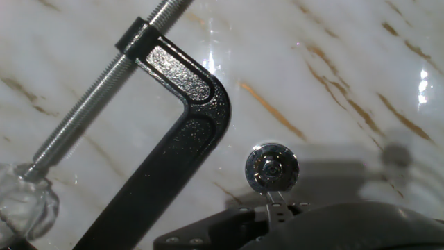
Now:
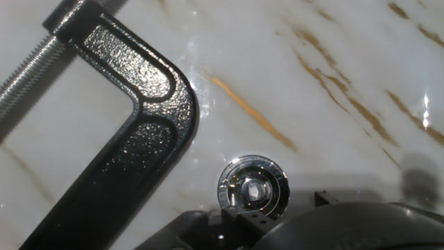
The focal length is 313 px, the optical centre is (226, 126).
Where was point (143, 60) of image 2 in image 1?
[190, 72]
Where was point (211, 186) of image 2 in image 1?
[240, 165]
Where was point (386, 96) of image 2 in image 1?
[376, 98]
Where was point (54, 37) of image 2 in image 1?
[124, 55]
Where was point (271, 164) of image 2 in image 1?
[286, 150]
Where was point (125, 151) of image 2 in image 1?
[177, 139]
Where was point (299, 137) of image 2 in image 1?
[307, 129]
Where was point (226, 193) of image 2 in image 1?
[252, 171]
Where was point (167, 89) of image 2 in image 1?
[208, 94]
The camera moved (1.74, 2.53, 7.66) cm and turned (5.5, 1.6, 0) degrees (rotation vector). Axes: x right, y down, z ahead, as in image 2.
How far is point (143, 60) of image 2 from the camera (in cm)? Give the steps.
Match in image 1: (190, 72)
Lens distortion: small
Corrected for the turn = (190, 72) rotated by (-5.5, -1.6, 0) degrees = (182, 102)
Disparity in y = 102 - 60 = 42 px
Pixels from centre = 102 - 126 = -24 px
Depth = (focal length · move down - pixels from centre · move ahead) / disparity = (313 · 2.53 - (-24) · 7.66) / 42 = (791.89 - (-183.84)) / 42 = 975.73 / 42 = 23.2 cm
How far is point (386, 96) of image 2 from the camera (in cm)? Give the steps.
Match in image 1: (376, 98)
Lens distortion: small
Corrected for the turn = (376, 98) rotated by (-5.5, -1.6, 0) degrees = (365, 128)
Disparity in y = 128 - 96 = 32 px
Pixels from centre = 128 - 126 = 2 px
Depth = (focal length · move down - pixels from centre · move ahead) / disparity = (313 · 2.53 - 2 · 7.66) / 32 = (791.89 - 15.32) / 32 = 776.57 / 32 = 24.3 cm
